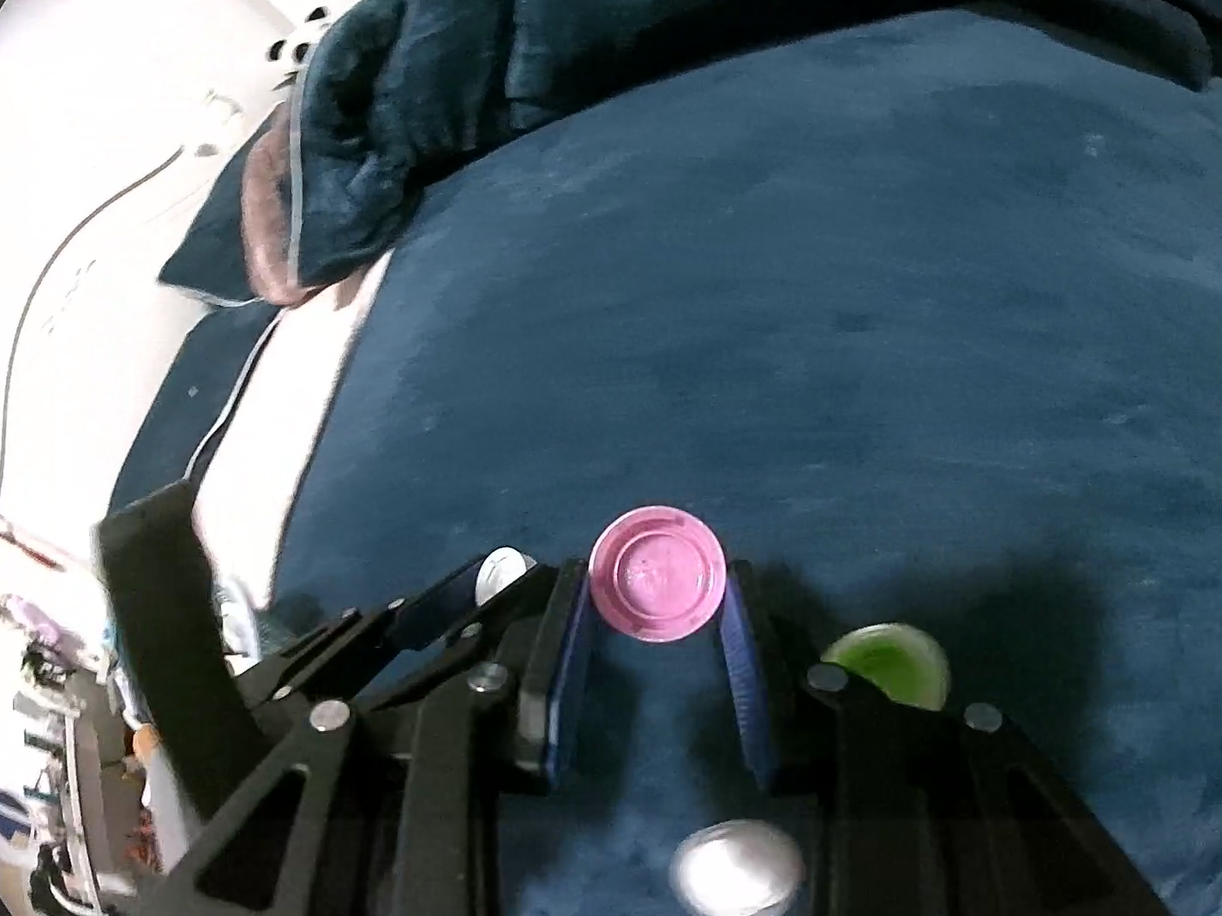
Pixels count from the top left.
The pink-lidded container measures 3.2cm across.
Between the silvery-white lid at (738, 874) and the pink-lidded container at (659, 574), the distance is 11.0cm.
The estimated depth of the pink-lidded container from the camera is 11.8cm.
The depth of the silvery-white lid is 12.7cm.
